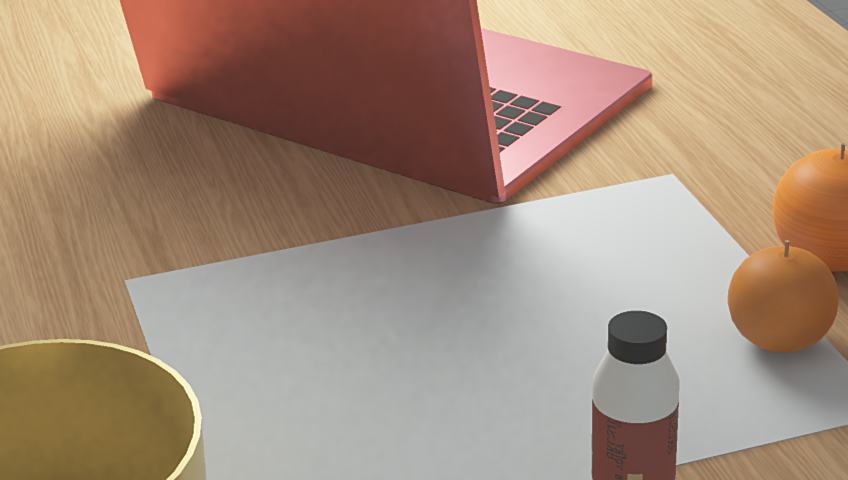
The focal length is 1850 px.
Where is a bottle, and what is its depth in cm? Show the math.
Pixel: (635, 402)
Opposite edges: (593, 394), (678, 396)
Apparent span = sqrt((678 - 593)^2 + (396 - 394)^2) = 85 px
True span: about 4.3 cm
Depth = focal length * true span / apparent span = 1850 * 4.3 / 85 = 93.6 cm
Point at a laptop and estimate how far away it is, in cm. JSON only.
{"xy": [383, 83], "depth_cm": 126.0}
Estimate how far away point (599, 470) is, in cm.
97.4
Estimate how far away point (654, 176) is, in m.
1.30
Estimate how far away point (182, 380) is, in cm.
94.1
